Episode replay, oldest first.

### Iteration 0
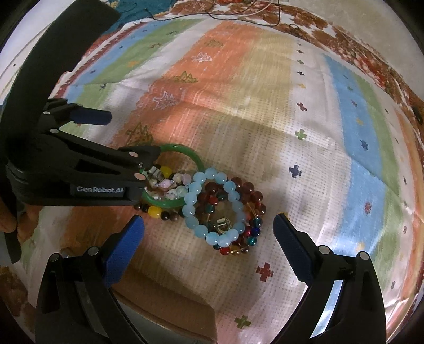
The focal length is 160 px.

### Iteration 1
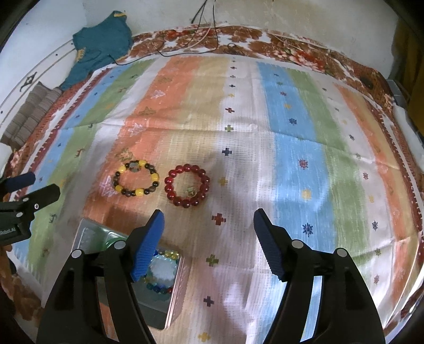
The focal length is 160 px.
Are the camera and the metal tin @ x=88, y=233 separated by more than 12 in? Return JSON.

{"estimate": false}

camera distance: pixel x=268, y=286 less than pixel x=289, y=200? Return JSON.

{"estimate": true}

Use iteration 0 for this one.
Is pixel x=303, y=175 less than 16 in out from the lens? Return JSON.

{"estimate": true}

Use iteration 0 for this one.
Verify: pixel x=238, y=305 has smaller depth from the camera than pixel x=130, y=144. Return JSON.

{"estimate": true}

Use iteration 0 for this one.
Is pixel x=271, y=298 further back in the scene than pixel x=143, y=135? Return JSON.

{"estimate": false}

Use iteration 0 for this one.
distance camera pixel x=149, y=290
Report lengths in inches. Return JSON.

{"estimate_in": 4.8}

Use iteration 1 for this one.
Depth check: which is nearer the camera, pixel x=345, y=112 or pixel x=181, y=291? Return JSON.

{"estimate": "pixel x=181, y=291"}

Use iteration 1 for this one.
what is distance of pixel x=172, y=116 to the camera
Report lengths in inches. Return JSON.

{"estimate_in": 12.8}

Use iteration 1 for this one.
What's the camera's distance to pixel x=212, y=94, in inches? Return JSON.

{"estimate_in": 14.2}

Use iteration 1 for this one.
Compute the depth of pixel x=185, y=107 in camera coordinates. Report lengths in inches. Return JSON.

{"estimate_in": 13.3}

